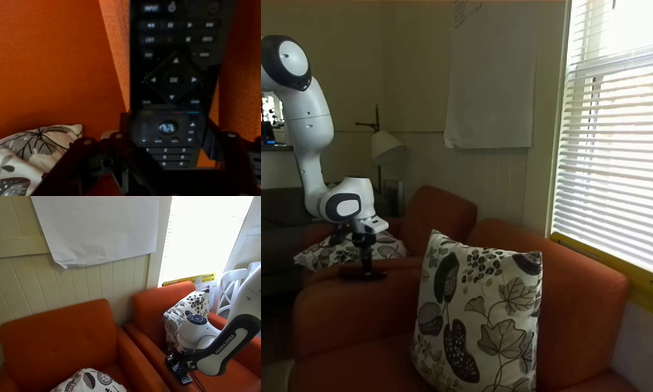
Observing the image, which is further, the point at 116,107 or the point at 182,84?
the point at 116,107

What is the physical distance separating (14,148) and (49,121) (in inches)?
3.21

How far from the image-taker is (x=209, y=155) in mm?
138

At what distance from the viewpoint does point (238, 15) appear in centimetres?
16.6

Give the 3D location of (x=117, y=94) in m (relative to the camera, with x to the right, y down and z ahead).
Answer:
(-0.026, -0.008, 0.404)

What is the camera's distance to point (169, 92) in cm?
13.3

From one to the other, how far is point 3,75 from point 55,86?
0.294 feet

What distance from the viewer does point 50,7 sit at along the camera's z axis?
313 millimetres

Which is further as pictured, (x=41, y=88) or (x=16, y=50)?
(x=41, y=88)

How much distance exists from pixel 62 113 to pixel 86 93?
0.07 metres

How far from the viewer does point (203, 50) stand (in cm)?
12.1

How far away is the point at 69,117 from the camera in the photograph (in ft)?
1.34

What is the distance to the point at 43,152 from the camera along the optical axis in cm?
34.4

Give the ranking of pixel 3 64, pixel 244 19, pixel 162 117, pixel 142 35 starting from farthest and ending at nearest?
pixel 3 64
pixel 244 19
pixel 162 117
pixel 142 35

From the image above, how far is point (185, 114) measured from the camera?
0.14 m

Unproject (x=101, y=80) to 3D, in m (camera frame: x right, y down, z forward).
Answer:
(-0.056, -0.034, 0.383)

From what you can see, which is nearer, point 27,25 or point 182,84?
point 182,84

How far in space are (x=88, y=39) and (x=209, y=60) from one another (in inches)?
10.35

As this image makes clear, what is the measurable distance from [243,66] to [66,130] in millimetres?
332

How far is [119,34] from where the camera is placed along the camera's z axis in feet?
0.50

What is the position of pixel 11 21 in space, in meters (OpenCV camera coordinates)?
(-0.190, -0.122, 0.315)

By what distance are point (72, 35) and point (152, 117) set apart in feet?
0.84

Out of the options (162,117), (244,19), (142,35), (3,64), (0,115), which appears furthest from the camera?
(0,115)
